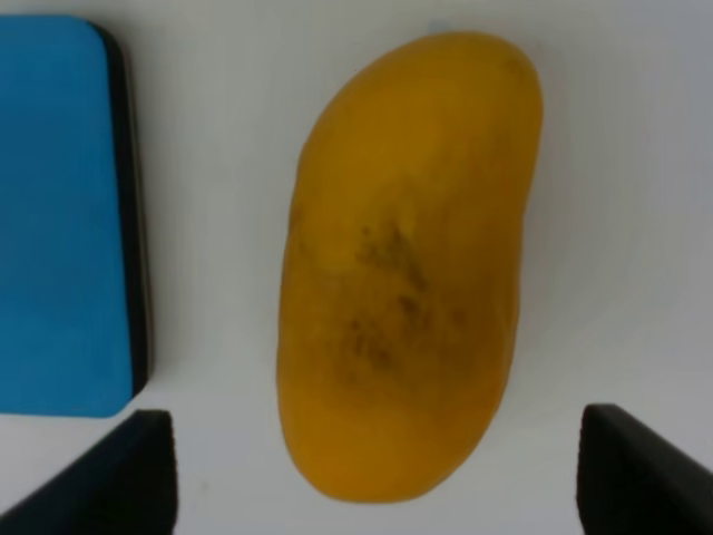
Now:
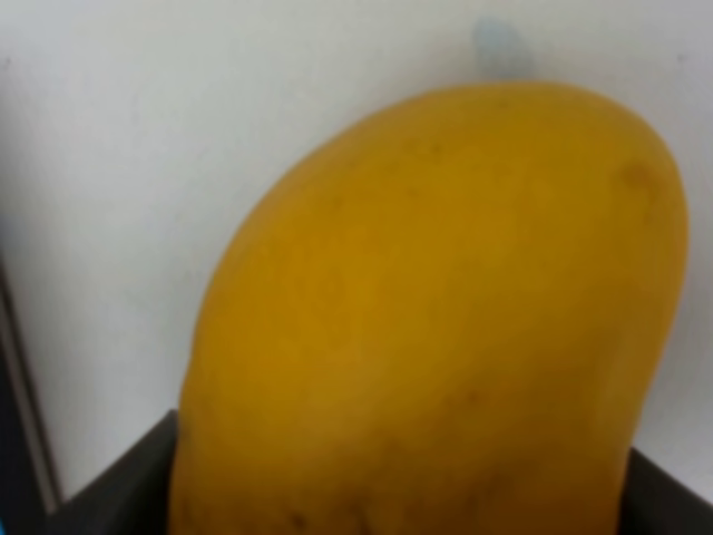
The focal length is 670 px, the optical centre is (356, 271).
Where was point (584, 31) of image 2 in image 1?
[488, 27]
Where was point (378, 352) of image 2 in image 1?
[370, 153]
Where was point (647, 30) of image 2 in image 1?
[522, 28]
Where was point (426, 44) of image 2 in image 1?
[402, 30]
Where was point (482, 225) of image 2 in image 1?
[423, 98]
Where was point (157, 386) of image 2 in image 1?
[227, 237]
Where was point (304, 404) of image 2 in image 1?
[333, 177]
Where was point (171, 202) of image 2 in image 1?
[248, 117]
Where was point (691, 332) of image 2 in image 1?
[550, 208]
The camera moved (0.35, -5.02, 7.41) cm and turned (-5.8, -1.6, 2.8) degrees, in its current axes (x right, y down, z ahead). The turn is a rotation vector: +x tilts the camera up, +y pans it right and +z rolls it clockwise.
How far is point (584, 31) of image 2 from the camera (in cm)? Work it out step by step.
Same point in image 1: (488, 27)
Lens distortion: small
With the camera's turn undone = (488, 27) rotated by (5.8, 1.6, -2.8) degrees = (499, -62)
Disparity in y = -62 − 31 = -93 px
Pixels from centre = -62 − 271 = -333 px
Depth = (focal length × move down − pixels from centre × move ahead) / disparity = (670 × (-5.02) − (-333) × 7.41) / (-93) = (-3363.4 − (-2467.53)) / (-93) = -895.87 / (-93) = 9.6 cm
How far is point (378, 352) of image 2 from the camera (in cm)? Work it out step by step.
Same point in image 1: (370, 153)
Lens distortion: small
With the camera's turn undone = (370, 153) rotated by (5.8, 1.6, -2.8) degrees = (382, 80)
Disparity in y = 80 − 352 = -272 px
Pixels from centre = 80 − 271 = -191 px
Depth = (focal length × move down − pixels from centre × move ahead) / disparity = (670 × (-5.02) − (-191) × 7.41) / (-272) = (-3363.4 − (-1415.31)) / (-272) = -1948.09 / (-272) = 7.2 cm
